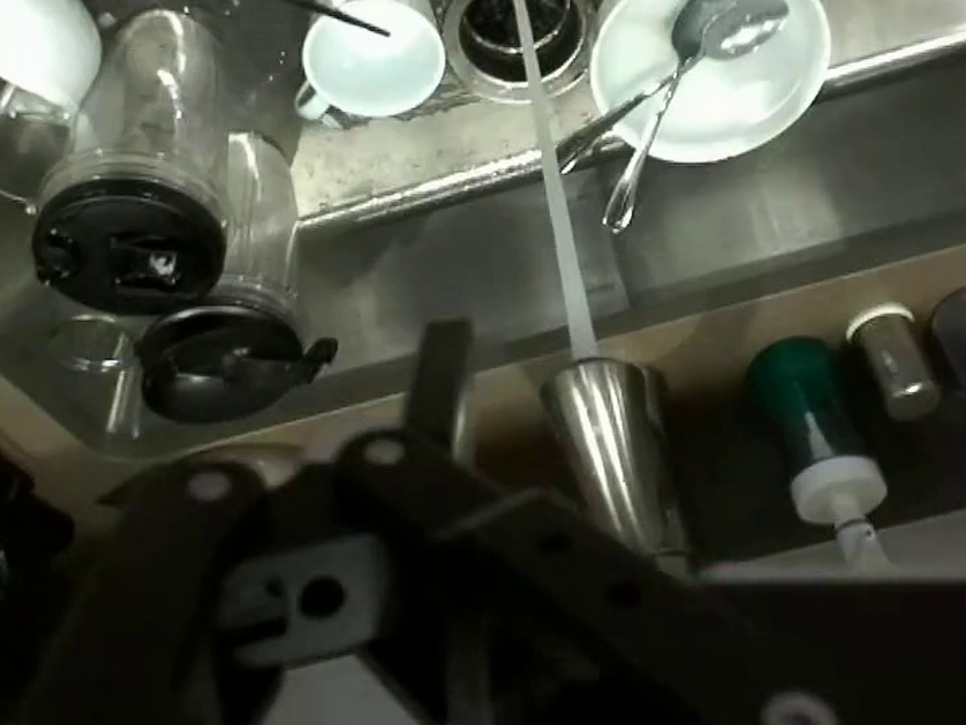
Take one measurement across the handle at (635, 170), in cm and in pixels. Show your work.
Physical size ~ 12.2 cm
Opposite edges: (611, 230), (679, 66)
Size in pixels = sqrt((679 - 611)**2 + (230 - 66)**2) = 178 px
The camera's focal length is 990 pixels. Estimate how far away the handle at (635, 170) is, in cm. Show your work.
Distance from the camera = focal length * physical size / size in pixels = 990 * 12.2 / 178 = 67.9 cm
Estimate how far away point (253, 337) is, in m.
0.630
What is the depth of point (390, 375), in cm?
69.7
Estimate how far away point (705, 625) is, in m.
0.079
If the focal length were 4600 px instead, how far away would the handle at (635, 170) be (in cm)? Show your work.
Distance from the camera = focal length * physical size / size in pixels = 4600 * 12.2 / 178 = 315.3 cm
